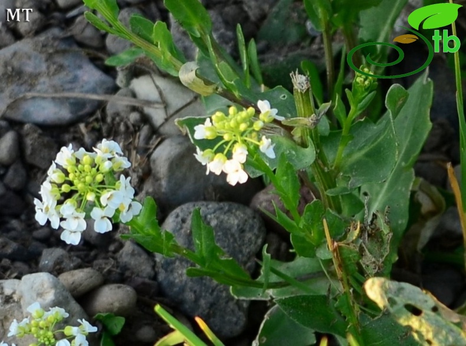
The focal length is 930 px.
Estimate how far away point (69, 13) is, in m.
0.414
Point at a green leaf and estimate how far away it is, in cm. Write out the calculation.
Pixel: (407, 157)
Edge pixels: (394, 247), (425, 73)
Span in pixels = √((425 − 394)² + (247 − 73)²) = 177 px
True span ≈ 6.8 cm
Distance = focal length × true span / span in pixels = 930 × 6.8 / 177 = 35.7 cm
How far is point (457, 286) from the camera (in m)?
0.377
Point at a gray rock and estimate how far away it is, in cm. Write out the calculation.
Pixel: (205, 289)
Edge pixels: (205, 321), (219, 203)
Span in pixels = √((219 − 205)² + (321 − 203)²) = 119 px
True span ≈ 4.6 cm
Distance = focal length × true span / span in pixels = 930 × 4.6 / 119 = 35.9 cm
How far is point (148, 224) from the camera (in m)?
0.307
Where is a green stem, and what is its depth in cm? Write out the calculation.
Pixel: (344, 138)
Edge pixels: (335, 170), (354, 106)
Span in pixels = √((354 − 335)² + (170 − 106)²) = 67 px
True span ≈ 2.3 cm
Distance = focal length × true span / span in pixels = 930 × 2.3 / 67 = 31.9 cm
